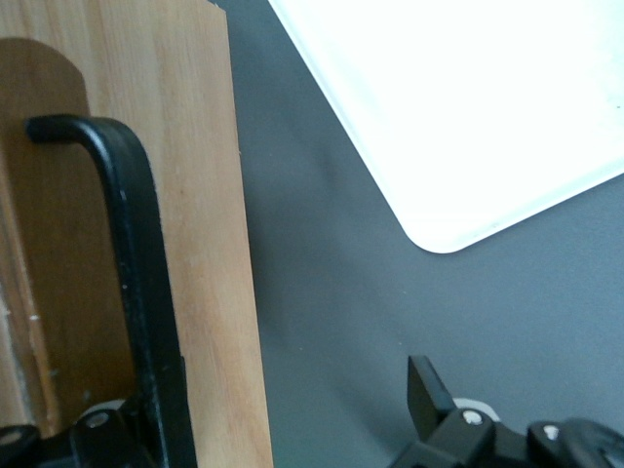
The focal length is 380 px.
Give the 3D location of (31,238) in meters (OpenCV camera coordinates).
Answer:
(-0.084, 0.001, 0.110)

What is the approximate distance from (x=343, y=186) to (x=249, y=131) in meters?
0.117

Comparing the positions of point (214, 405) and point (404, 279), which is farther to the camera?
point (404, 279)

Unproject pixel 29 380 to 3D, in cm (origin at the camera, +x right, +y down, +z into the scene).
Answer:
(-8.4, 4.3, 11.0)

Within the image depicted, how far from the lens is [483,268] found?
333 millimetres

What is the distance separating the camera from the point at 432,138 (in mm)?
321

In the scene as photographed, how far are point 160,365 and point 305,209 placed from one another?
289 mm

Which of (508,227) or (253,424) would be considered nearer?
(253,424)

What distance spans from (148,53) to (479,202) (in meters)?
0.270

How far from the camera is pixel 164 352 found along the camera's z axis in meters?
0.107

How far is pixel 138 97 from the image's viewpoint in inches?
5.66

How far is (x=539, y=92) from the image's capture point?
0.286 meters

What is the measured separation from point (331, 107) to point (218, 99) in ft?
0.620

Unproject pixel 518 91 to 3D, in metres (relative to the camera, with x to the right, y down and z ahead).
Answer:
(0.157, -0.112, 0.290)

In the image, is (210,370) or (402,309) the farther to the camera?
(402,309)

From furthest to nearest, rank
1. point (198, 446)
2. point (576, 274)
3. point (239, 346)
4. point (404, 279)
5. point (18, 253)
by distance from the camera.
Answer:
point (404, 279) > point (576, 274) > point (239, 346) > point (198, 446) > point (18, 253)

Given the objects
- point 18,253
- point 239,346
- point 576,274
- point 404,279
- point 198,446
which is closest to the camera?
point 18,253

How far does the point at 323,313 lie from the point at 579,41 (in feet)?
1.054

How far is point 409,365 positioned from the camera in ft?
0.443

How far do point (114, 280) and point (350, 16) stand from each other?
0.299 m

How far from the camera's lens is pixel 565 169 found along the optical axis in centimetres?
29.0

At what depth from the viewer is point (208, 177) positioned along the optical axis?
6.68 inches

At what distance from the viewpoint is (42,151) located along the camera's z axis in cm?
11.3
